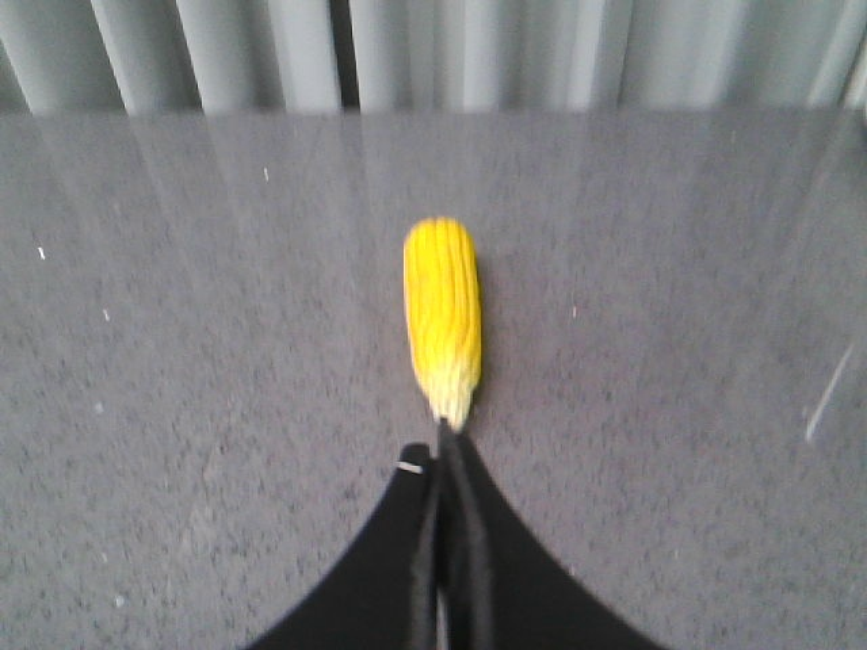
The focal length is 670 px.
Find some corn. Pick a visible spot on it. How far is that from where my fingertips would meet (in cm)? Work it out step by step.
Where the fingertips would meet: pixel (446, 492), depth ≈ 11.7 cm
Corn: pixel (440, 283), depth ≈ 42.8 cm
Forward = object depth - fingertip depth = 42.8 - 11.7 = 31.1 cm
Right of the fingertips ≈ 0.5 cm
Down from the fingertips ≈ -4.8 cm
Distance = √(forward² + right² + down²) = √(31.1² + 0.5² + (-4.8)²) = 31.5 cm
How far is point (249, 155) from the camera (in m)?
0.651
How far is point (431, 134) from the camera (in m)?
0.676
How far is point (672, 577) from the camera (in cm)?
32.9
